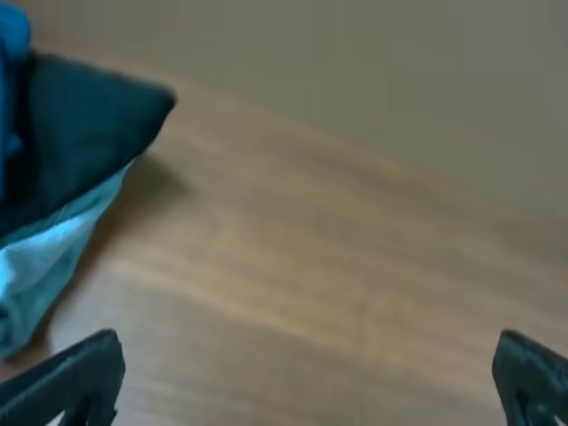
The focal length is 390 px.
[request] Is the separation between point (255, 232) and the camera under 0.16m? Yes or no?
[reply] no
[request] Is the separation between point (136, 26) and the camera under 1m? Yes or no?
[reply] yes
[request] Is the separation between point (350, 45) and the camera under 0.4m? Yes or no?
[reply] no
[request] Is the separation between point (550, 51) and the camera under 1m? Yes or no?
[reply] yes
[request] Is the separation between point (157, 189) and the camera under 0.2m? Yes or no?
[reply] no
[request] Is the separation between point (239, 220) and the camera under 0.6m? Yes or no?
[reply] yes
